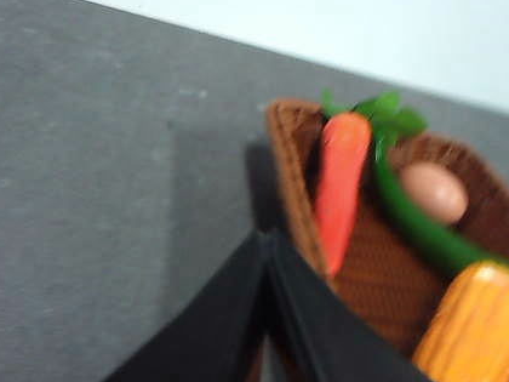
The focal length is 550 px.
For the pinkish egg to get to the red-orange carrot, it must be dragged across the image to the left.
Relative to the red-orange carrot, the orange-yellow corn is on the right in the image.
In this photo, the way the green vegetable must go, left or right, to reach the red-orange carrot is left.
